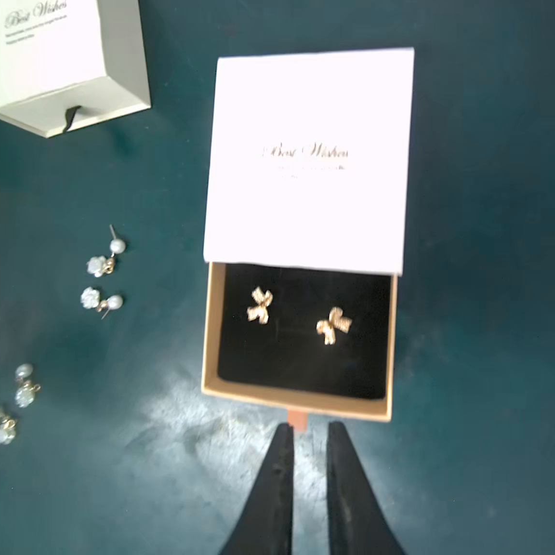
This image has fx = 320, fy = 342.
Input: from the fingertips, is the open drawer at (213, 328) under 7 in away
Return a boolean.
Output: True
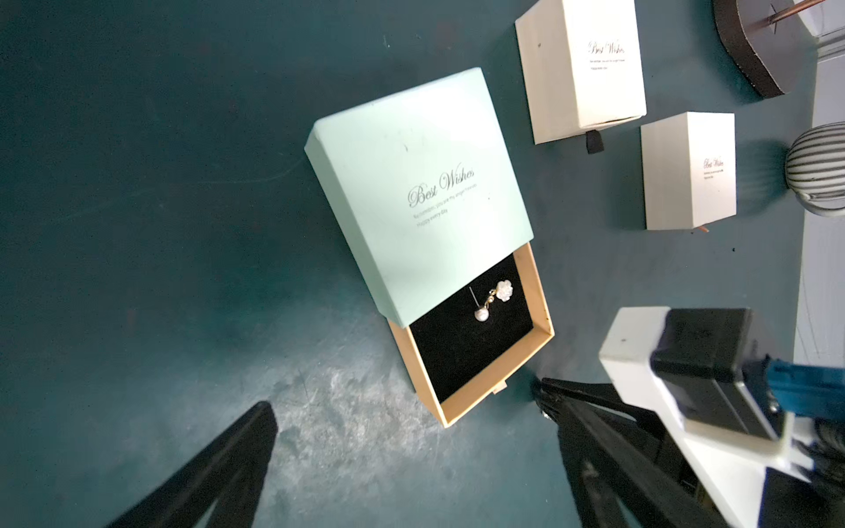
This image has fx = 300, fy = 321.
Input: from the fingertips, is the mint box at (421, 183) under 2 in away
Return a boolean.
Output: False
